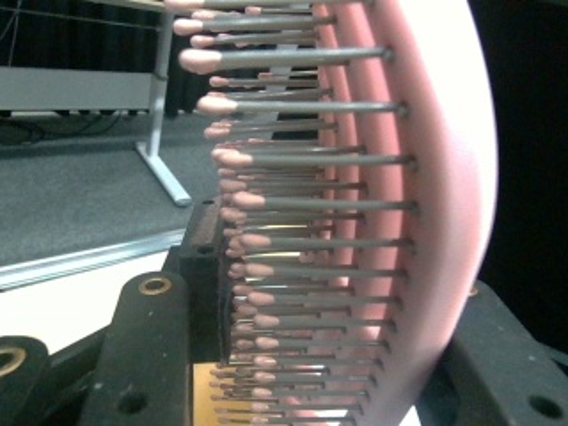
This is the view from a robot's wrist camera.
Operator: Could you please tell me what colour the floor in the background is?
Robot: The floor in the background is grey.
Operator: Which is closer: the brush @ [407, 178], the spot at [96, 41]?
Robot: the brush @ [407, 178]
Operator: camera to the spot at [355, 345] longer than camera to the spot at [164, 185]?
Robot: no
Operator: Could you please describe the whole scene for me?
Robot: A pink hairbrush with grey bristles and rounded tips is seen up close, with black gripper parts around it. Behind it are a grey floor, a metal leg of some furniture and dark areas.
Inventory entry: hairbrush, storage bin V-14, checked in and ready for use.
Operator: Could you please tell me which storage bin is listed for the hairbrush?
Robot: Storage bin V-14.
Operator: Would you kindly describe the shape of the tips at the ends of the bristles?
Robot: The bristle tips are rounded, like small elongated beads.
